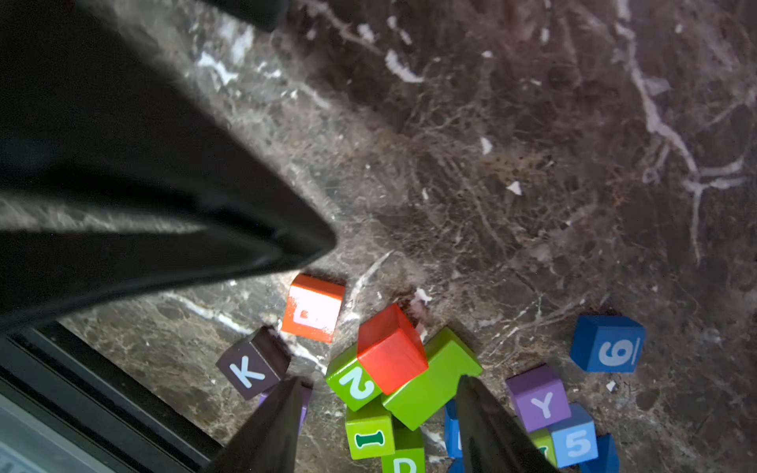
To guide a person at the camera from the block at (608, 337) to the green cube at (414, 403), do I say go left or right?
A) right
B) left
B) left
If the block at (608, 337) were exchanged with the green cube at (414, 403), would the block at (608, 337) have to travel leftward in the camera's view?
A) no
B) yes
B) yes
